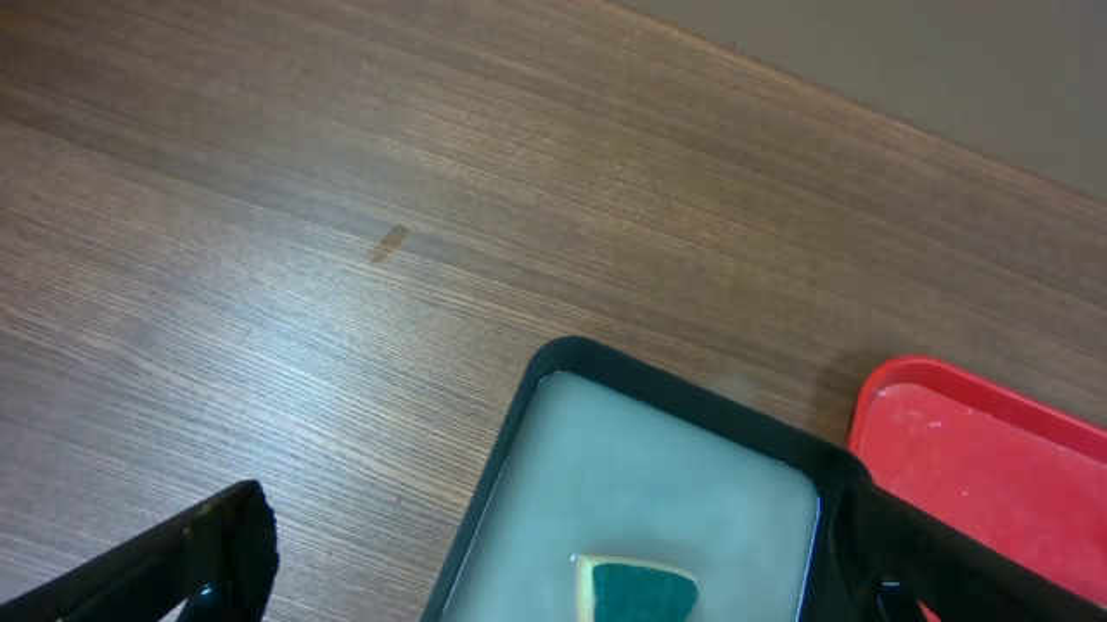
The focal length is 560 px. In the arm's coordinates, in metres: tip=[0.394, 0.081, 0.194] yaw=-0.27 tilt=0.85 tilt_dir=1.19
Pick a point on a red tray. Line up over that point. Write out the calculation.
Red tray: pixel (971, 450)
Where the gripper would land: (498, 528)
Gap right in the image ≈ 0.282 m
Gap up in the image ≈ 0.046 m
Image right, in the arm's axes = (cos(yaw), sin(yaw)) = (cos(-0.27), sin(-0.27)) = (0.964, -0.267)
Image up, in the arm's axes = (-sin(yaw), cos(yaw)) = (0.267, 0.964)
Move = gap right · image right + gap up · image up = 0.282 · (0.964, -0.267) + 0.046 · (0.267, 0.964) = (0.284, -0.031) m
Goal = tip + move = (0.394, 0.081) + (0.284, -0.031) = (0.678, 0.050) m
Distance to move = √(0.284² + (-0.031)²) = 0.286 m
Lined up already (within 0.02 m)? 0.286 ≥ 0.02, so no
